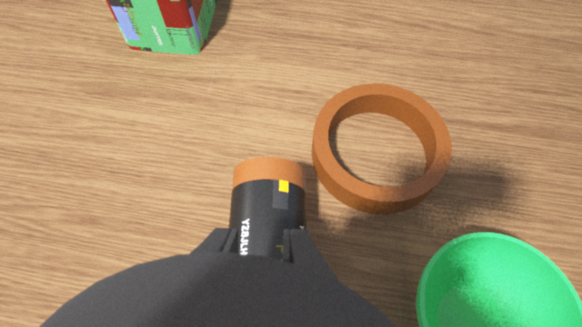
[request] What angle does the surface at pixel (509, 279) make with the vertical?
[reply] approx. 34°
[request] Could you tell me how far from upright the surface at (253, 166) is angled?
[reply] approx. 68°
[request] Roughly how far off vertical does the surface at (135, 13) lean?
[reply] approx. 0°
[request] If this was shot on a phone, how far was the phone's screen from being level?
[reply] approx. 28°
